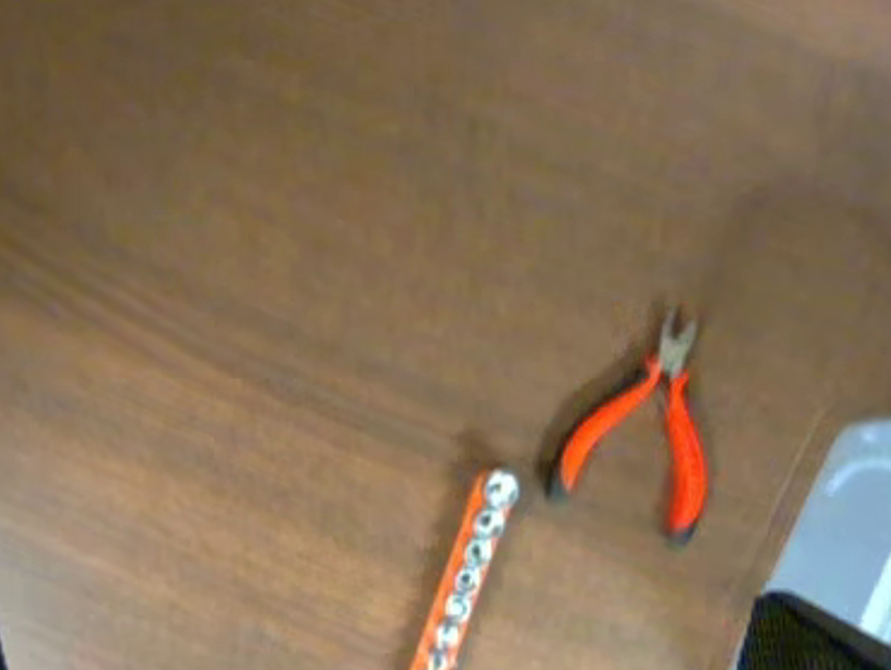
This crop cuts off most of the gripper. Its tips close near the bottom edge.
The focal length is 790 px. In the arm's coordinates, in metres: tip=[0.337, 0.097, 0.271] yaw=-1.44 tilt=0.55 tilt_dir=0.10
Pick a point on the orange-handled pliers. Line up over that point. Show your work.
Orange-handled pliers: at (682, 449)
Going straight down, the gripper lands at: (365, 487)
Gap right in the picture ~ 0.150 m
Gap up in the picture ~ 0.019 m
Picture right, in the arm's axes = (cos(yaw), sin(yaw)) = (cos(-1.44), sin(-1.44)) = (0.130, -0.991)
Picture up, in the arm's axes = (-sin(yaw), cos(yaw)) = (0.991, 0.130)
Move = gap right * picture right + gap up * picture up = 0.150 * (0.130, -0.991) + 0.019 * (0.991, 0.130) = (0.038, -0.146) m
New position = tip + move = (0.337, 0.097) + (0.038, -0.146) = (0.375, -0.049) m
Distance to move = sqrt(0.038**2 + (-0.146)**2) = 0.151 m
Lined up before the move (within 0.02 m)? 0.151 >= 0.02, so no
